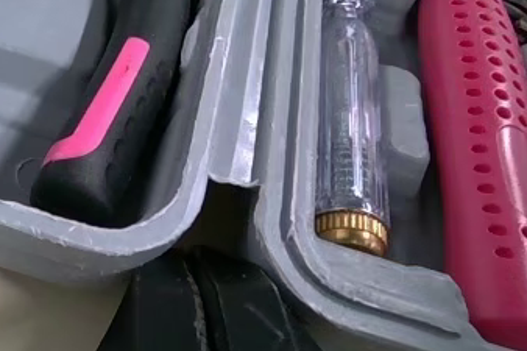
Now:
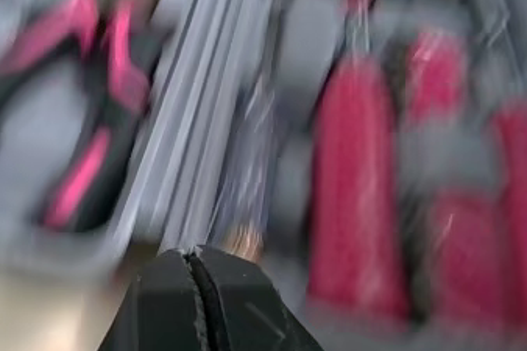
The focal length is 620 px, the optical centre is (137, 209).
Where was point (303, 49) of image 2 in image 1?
out of view
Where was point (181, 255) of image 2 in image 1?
on the gripper
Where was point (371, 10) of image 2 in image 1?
out of view
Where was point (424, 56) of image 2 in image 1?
out of view
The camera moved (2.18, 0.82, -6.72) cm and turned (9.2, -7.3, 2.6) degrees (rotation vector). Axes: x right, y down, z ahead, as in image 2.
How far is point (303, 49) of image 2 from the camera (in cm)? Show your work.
Same point in image 1: out of view, so can't triangulate
Depth ≈ 22.9 cm
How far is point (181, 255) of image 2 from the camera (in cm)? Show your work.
Same point in image 1: it moves with the camera, so can't triangulate
Depth ≈ 9.2 cm
